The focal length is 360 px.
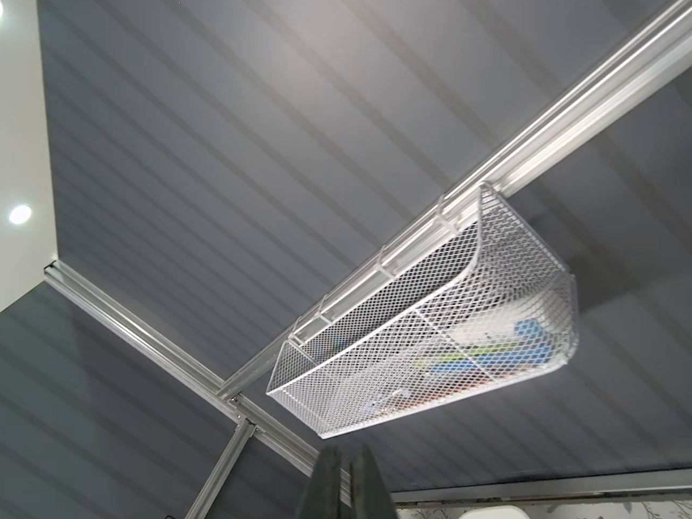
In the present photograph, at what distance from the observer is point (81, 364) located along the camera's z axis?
2.577 feet

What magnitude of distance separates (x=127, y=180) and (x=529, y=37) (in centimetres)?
54.6

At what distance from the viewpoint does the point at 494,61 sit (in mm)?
278

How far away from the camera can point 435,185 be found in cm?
36.0

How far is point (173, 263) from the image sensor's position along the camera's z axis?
2.120 feet

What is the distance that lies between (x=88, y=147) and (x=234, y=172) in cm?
25.8

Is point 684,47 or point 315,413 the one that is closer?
point 684,47

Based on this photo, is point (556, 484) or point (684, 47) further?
point (556, 484)

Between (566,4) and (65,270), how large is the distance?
3.274ft

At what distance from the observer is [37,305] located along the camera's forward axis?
2.593ft

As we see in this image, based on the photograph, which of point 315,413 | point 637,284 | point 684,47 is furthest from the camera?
point 315,413

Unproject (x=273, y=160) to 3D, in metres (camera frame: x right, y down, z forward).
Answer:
(-0.084, -0.107, 0.417)

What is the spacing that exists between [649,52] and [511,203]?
0.465 ft

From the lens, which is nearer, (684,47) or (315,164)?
(684,47)

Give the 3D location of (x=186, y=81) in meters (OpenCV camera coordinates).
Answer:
(-0.174, -0.182, 0.394)

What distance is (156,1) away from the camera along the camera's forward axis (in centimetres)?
35.1

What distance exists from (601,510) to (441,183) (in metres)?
0.497

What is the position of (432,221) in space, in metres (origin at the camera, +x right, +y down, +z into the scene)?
(0.085, -0.035, 0.353)

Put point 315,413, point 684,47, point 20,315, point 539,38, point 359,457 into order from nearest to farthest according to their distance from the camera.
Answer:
1. point 359,457
2. point 684,47
3. point 539,38
4. point 315,413
5. point 20,315

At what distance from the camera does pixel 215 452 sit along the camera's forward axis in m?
0.844

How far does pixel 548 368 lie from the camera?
0.272m

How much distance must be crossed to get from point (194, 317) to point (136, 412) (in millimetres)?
258

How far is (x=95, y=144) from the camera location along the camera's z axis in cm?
52.0
